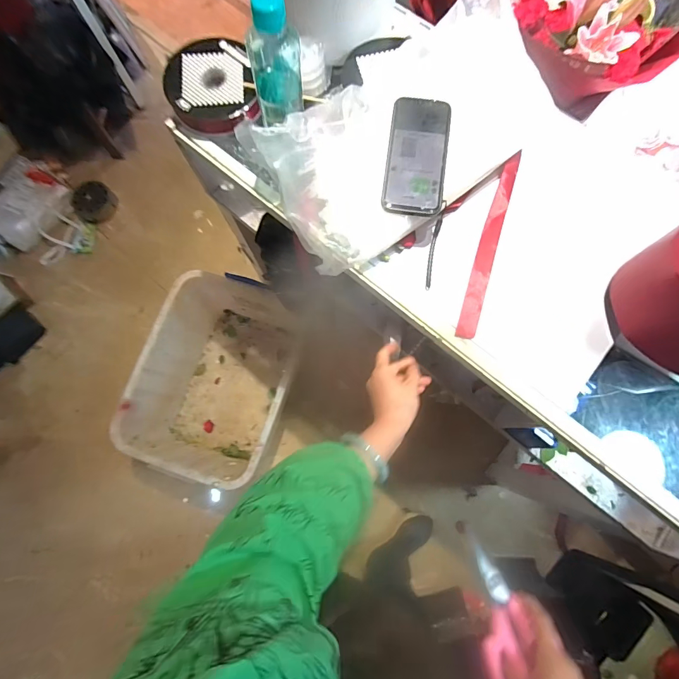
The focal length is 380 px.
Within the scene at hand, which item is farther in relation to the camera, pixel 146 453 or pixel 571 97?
pixel 146 453

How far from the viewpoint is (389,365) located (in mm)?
529

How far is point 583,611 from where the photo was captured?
1007 mm

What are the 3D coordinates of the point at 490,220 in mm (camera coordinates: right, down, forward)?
(214, -168, 541)

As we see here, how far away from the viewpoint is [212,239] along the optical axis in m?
1.395

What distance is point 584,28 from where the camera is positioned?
0.682 m

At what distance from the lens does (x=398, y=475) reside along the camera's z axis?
4.141 ft

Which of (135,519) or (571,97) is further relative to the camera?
(135,519)

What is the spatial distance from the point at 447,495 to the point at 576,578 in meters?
0.386

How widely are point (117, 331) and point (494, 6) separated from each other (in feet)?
4.451

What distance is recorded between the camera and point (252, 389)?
127.4 cm

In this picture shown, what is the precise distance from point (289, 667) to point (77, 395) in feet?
4.581

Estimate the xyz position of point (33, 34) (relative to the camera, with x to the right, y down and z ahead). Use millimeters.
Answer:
(-985, -981, 1234)

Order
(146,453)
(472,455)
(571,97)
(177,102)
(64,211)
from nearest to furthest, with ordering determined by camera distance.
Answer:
(177,102)
(571,97)
(146,453)
(472,455)
(64,211)

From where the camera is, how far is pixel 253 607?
257 mm

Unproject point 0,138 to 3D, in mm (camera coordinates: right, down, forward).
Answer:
(-1245, -738, 1410)

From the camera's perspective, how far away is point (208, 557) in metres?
0.302

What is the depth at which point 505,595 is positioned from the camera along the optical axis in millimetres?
446

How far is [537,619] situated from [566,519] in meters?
0.928

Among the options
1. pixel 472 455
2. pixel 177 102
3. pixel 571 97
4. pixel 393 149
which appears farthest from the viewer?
pixel 472 455

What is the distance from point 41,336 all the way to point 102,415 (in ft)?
1.158

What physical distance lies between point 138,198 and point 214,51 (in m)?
1.054
